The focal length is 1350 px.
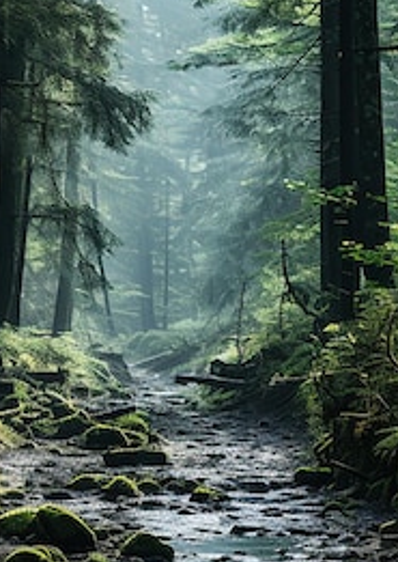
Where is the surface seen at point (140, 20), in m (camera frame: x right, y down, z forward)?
(-3.32, -14.75, 77.58)

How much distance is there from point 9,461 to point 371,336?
5.50 meters

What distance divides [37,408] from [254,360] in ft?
23.0

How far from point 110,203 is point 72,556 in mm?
61215

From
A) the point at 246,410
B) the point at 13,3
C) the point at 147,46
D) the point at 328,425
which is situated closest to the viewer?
the point at 328,425

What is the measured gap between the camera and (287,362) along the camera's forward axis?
26.9 metres

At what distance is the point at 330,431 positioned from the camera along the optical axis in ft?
60.7

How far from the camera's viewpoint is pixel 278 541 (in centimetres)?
1316

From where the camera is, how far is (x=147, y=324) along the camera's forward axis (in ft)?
246

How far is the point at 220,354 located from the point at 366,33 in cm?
2738

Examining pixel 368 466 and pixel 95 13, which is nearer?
pixel 368 466

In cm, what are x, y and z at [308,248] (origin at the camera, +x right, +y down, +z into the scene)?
(299, -87, 3732)

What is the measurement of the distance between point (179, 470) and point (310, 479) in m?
2.45

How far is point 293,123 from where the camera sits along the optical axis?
40002 mm

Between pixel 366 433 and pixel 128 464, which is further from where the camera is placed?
pixel 128 464

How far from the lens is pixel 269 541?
1318 cm

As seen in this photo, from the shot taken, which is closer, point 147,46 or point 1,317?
point 1,317

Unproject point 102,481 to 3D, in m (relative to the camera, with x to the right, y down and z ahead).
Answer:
(-1.22, 2.52, 16.90)

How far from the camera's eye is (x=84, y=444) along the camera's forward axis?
71.4 ft

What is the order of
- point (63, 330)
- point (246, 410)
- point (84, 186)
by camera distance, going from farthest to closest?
point (84, 186) → point (63, 330) → point (246, 410)

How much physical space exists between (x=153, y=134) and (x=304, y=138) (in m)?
38.9

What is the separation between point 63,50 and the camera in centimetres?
2507

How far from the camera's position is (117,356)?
48.4 metres
